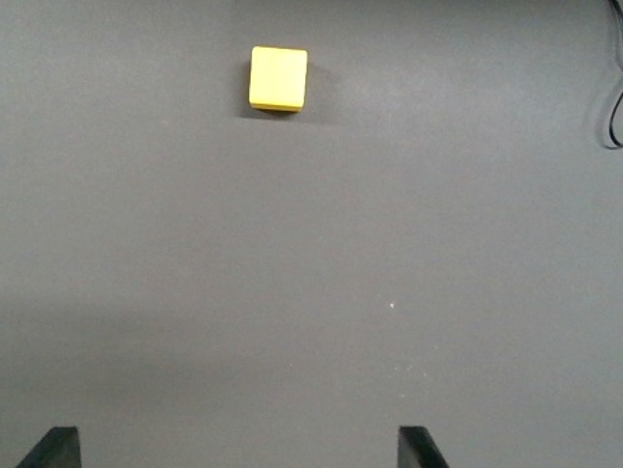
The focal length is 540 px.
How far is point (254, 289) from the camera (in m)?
0.574
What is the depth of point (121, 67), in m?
0.539
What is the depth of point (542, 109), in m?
0.537
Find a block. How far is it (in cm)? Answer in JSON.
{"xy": [277, 69], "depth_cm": 48.8}
